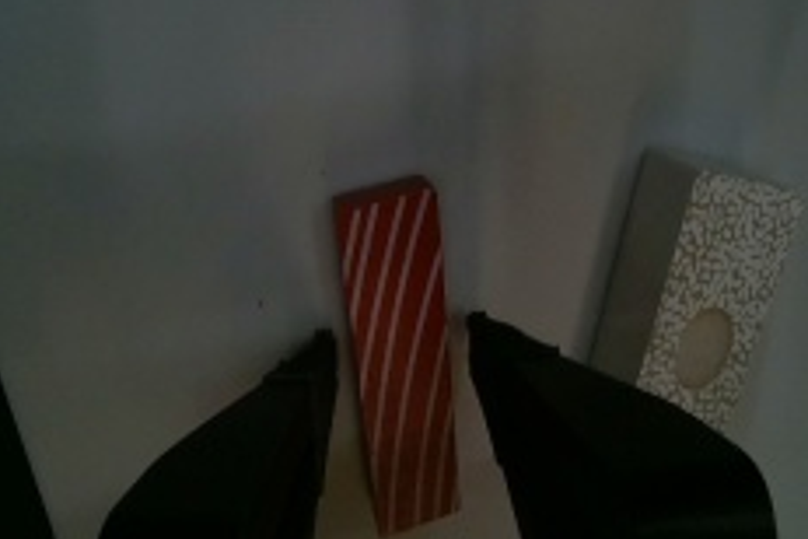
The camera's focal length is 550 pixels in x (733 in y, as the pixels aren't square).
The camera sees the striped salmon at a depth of 13.6 centimeters.
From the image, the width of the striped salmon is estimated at 2.4 centimeters.
